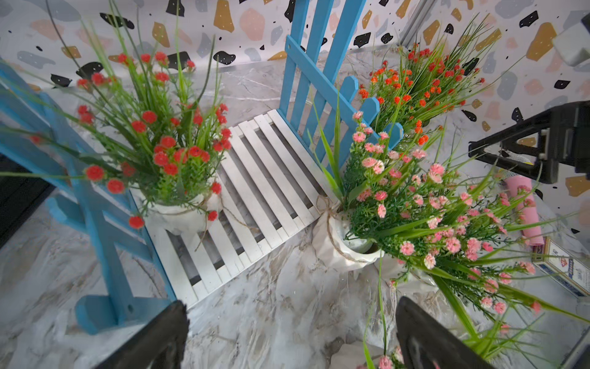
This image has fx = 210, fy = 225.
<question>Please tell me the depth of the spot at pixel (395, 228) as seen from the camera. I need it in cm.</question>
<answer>Around 19 centimeters.</answer>
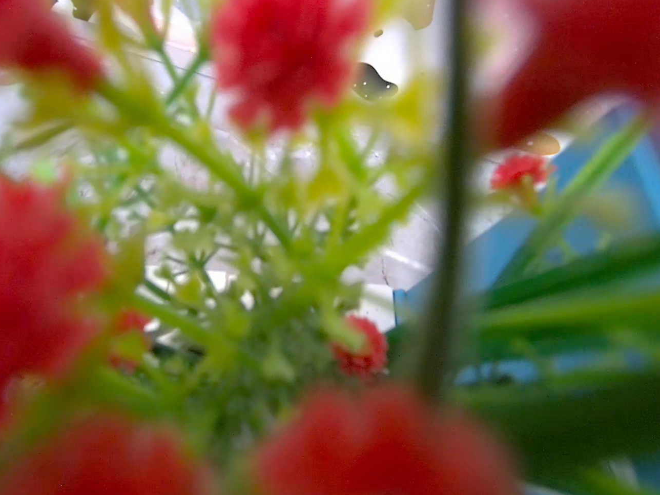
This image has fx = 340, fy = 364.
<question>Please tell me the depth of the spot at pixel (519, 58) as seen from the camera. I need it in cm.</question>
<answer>Around 7 centimeters.</answer>
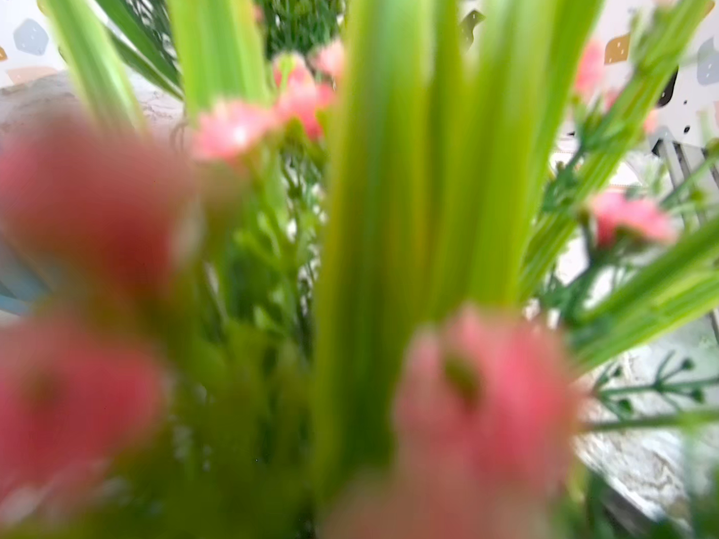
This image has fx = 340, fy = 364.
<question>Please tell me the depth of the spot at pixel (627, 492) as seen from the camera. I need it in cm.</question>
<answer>Around 15 centimeters.</answer>
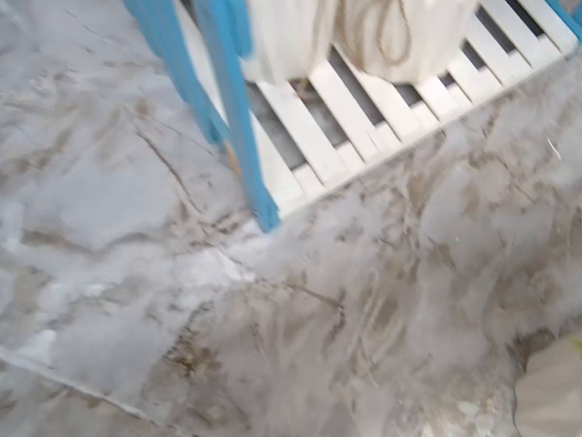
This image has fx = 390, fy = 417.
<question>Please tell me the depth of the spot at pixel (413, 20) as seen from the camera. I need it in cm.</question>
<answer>Around 23 centimeters.</answer>
